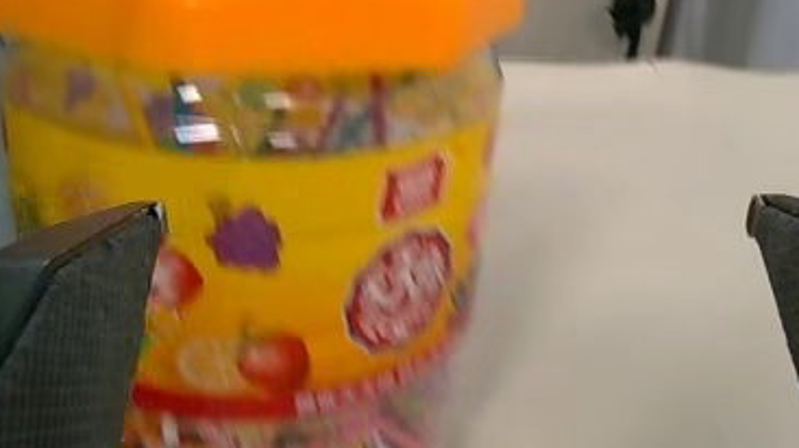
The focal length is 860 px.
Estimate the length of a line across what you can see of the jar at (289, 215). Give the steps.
Actual span ≈ 12.4 cm
Opposite edges: (9, 166), (476, 249)
Span in pixels = √((476 − 9)² + (249 − 166)²) = 474 px
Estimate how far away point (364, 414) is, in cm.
23.4
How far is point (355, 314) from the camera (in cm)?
21.3
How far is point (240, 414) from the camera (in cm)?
21.6
